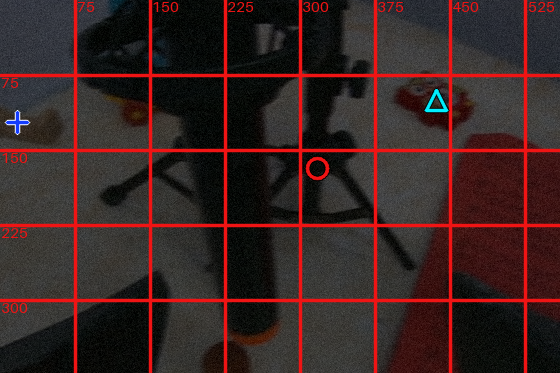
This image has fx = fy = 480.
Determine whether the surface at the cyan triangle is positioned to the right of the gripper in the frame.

yes

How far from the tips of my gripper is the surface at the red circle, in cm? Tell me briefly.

19.2 cm in a straight line.

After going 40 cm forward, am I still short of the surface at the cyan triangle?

no

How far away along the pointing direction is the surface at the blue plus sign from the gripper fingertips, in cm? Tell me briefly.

27.8 cm forward.

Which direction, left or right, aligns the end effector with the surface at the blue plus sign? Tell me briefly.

Left, I think.

